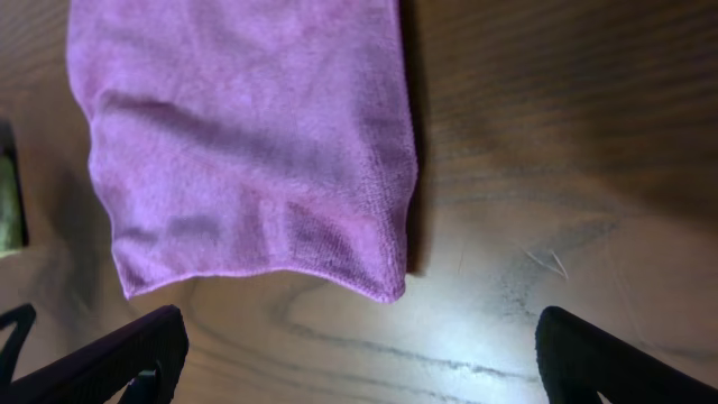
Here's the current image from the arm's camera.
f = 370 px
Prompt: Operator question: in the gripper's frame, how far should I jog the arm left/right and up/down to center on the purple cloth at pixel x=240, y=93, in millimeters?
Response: Left 71 millimeters, up 39 millimeters.

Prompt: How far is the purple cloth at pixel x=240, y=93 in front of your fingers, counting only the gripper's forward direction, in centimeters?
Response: 15.4 centimeters.

